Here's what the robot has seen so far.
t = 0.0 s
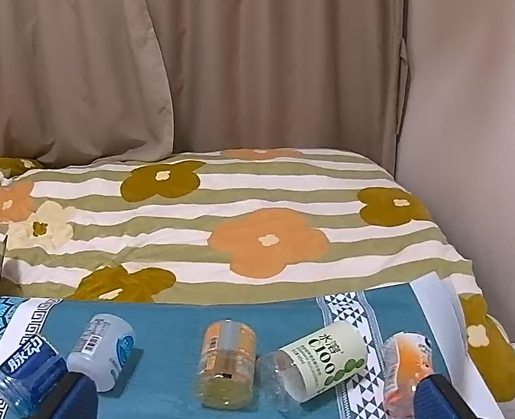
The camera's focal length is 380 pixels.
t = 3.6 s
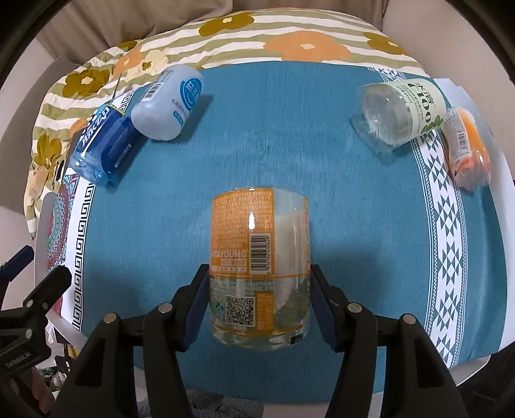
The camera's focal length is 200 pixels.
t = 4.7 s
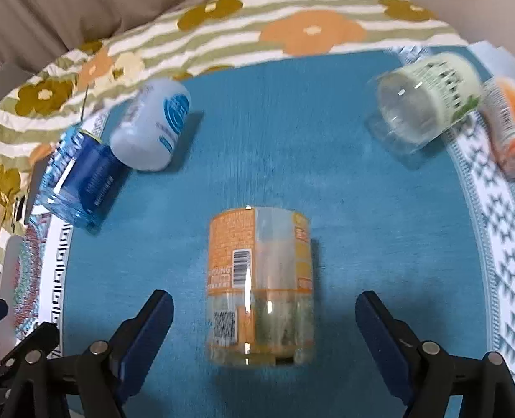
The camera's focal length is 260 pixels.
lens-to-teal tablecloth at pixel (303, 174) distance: 0.20 metres
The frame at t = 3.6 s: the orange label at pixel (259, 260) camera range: 0.09 metres
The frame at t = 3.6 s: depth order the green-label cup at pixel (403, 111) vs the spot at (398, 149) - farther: The spot at (398, 149)
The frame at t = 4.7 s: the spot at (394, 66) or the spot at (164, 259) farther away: The spot at (394, 66)
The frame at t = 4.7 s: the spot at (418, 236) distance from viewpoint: 0.16 metres
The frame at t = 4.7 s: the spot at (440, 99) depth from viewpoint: 0.13 metres
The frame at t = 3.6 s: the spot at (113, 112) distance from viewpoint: 0.15 metres
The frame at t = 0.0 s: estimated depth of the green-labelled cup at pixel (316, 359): 0.35 metres
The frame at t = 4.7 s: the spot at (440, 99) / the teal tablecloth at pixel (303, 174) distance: 0.12 metres
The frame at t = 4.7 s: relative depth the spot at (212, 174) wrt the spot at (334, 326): 0.07 metres
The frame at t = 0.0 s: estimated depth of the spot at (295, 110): 1.51 metres
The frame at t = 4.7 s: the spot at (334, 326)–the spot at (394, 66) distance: 0.27 metres
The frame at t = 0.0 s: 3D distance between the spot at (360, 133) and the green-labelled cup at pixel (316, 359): 1.36 metres
